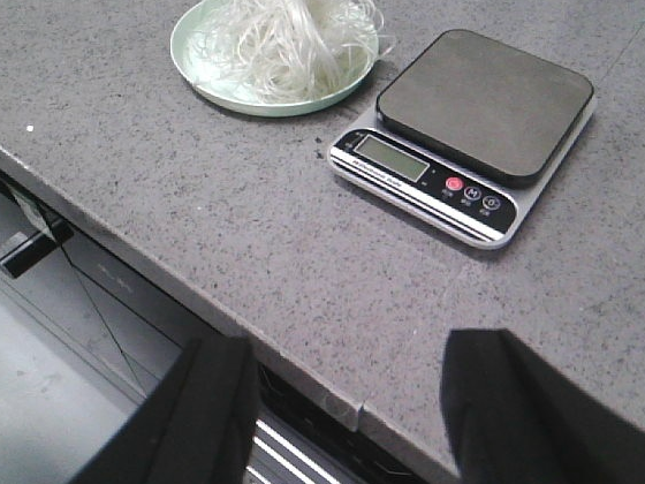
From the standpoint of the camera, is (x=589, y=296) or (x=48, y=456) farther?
(x=48, y=456)

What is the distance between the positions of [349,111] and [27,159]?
25.5cm

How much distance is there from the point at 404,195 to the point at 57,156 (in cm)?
26.5

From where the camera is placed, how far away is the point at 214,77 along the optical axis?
488mm

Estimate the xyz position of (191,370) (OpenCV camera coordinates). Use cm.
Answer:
(-2.2, 2.2, 9.9)

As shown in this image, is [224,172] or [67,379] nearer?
[224,172]

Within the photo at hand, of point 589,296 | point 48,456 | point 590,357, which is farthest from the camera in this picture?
point 48,456

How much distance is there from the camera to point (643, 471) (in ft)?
0.225

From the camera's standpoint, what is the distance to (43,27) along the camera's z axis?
538 millimetres

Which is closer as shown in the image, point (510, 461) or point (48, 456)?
point (510, 461)

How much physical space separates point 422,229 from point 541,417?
0.322 m

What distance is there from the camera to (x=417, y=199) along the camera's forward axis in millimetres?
392

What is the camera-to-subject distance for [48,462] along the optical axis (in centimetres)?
110.1

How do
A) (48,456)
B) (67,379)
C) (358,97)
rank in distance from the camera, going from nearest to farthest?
(358,97) → (48,456) → (67,379)

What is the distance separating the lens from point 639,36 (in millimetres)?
558

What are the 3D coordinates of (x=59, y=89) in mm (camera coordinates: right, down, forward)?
(-222, -129, 485)

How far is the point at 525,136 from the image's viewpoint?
0.412 metres

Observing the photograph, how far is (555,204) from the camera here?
421 mm

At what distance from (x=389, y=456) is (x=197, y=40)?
385mm

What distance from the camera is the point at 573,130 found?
0.432m

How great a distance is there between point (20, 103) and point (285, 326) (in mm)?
305

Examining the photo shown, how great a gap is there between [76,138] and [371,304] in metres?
0.268

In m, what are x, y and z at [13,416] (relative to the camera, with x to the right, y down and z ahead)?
(-0.606, 0.341, 1.152)
